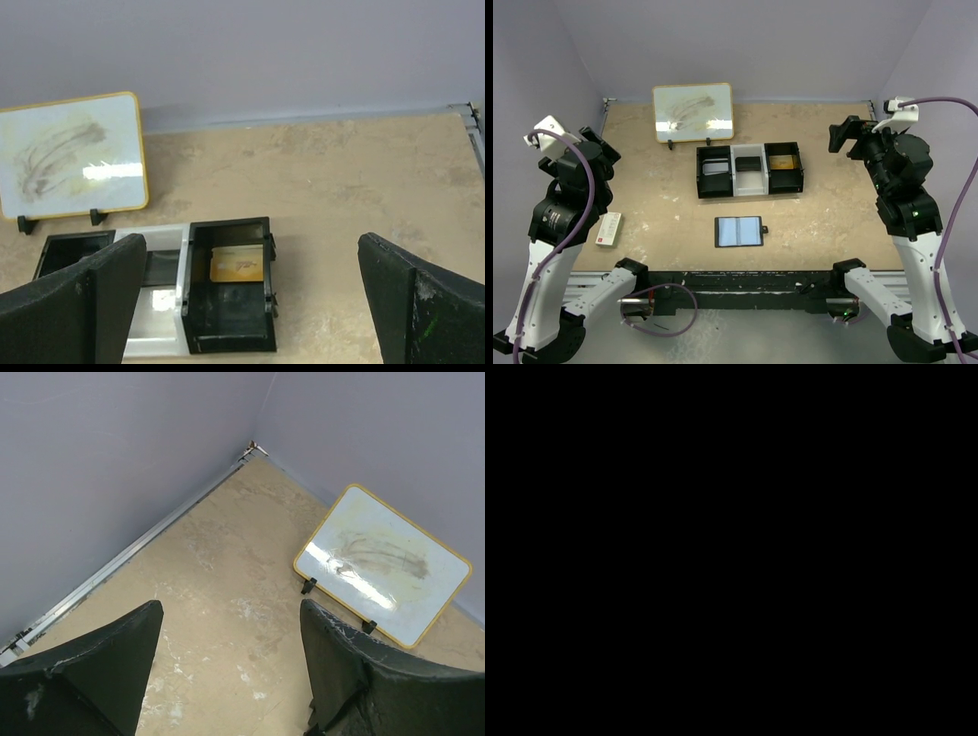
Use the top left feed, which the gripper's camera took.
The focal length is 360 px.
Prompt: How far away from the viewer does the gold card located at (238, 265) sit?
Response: 56.3 centimetres from the camera.

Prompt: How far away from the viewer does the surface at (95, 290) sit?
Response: 10.2 centimetres from the camera.

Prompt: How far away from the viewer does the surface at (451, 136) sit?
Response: 64.1 centimetres from the camera.

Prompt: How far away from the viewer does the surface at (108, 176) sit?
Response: 65.9 centimetres from the camera.

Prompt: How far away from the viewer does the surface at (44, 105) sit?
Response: 67.9 centimetres from the camera.

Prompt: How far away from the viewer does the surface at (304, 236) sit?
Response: 58.2 centimetres from the camera.

